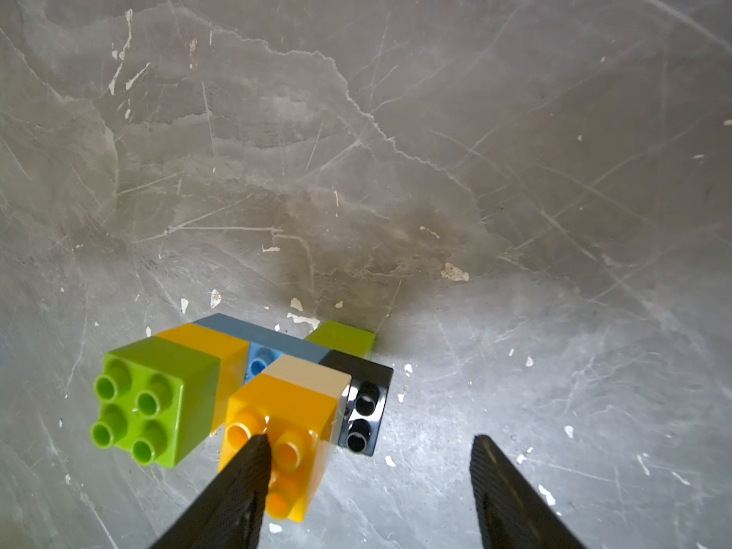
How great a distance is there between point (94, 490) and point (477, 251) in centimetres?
37.2

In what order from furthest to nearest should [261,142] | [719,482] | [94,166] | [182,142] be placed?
[94,166] > [182,142] > [261,142] > [719,482]

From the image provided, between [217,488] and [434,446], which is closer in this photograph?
[217,488]

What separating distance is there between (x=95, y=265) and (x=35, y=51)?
0.19m

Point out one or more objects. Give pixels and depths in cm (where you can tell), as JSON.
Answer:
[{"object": "blue bar", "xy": [269, 337]}, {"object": "lime green brick", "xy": [144, 403], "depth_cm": 10.5}, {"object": "yellow brick", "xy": [293, 409], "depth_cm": 9.8}]

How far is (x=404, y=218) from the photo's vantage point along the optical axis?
0.18 meters

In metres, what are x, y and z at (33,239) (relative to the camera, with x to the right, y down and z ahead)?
(-0.310, -0.030, 0.287)

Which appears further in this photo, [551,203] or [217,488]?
[551,203]

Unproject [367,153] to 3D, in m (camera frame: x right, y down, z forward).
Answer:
(0.001, -0.069, 0.187)

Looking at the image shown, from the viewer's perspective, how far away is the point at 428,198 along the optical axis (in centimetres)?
17.7

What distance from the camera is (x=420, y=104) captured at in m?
0.18

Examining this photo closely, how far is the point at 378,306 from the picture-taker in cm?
18.7

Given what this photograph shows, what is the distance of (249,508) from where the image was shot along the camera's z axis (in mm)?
79

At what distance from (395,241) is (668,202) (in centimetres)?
13.1

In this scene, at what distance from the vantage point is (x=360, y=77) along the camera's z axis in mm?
187

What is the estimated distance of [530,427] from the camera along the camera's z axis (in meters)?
0.16

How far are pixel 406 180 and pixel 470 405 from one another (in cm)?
12.5

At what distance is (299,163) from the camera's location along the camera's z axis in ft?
0.66
